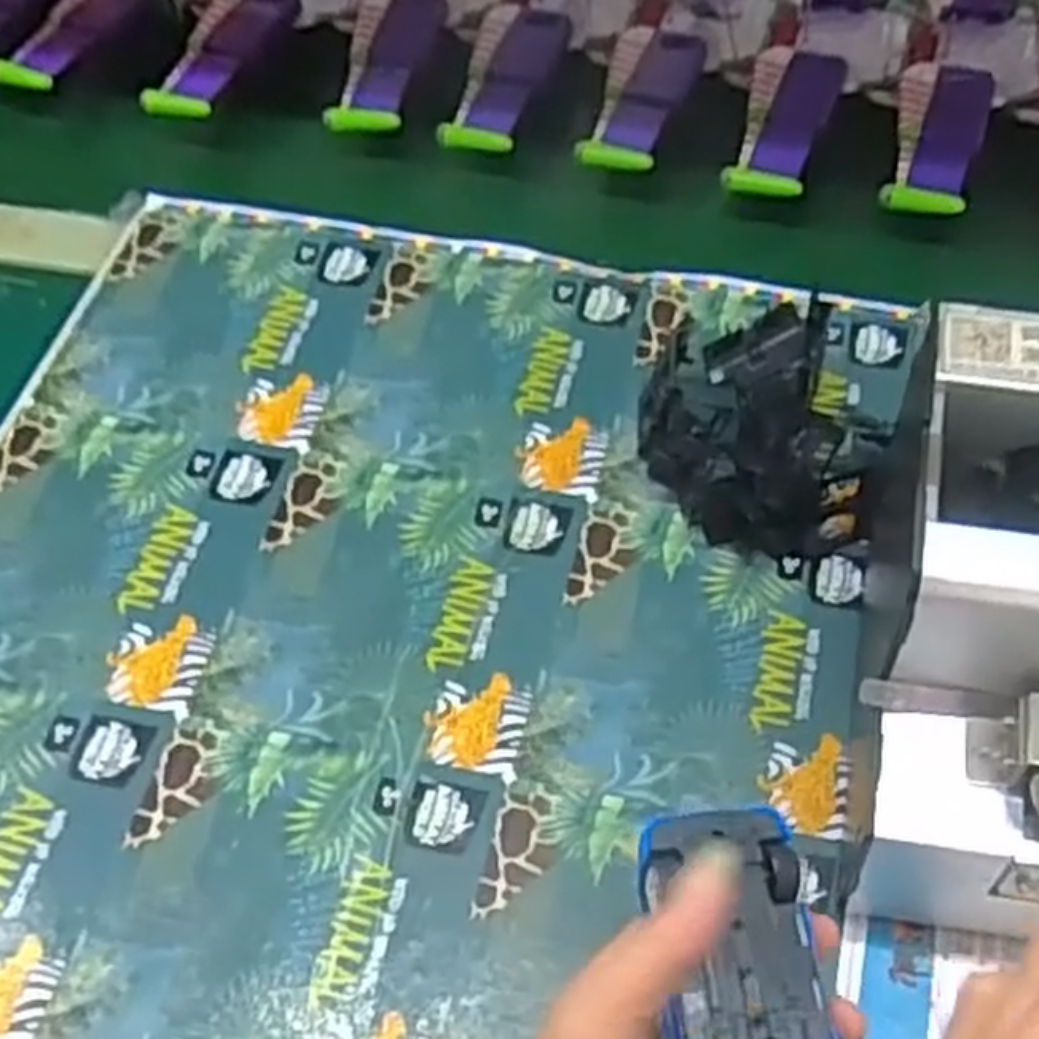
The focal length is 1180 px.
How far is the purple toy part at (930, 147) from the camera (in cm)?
64.4
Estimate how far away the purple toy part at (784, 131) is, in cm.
65.3
